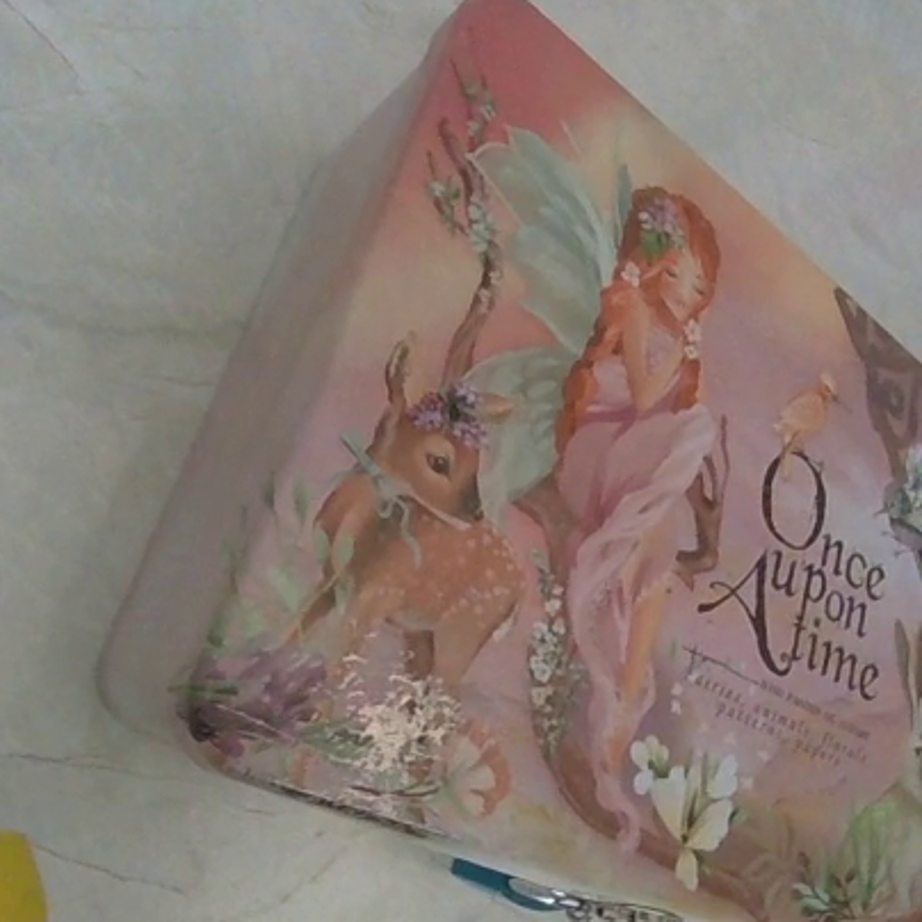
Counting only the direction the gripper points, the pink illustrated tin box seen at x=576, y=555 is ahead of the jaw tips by 104 mm.
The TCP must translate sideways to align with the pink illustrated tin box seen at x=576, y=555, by 20 mm to the right.
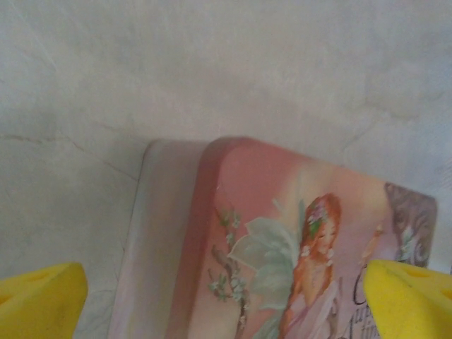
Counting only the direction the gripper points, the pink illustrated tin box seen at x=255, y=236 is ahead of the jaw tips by 23 mm.
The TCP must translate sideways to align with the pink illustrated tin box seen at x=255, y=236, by 13 mm to the right.
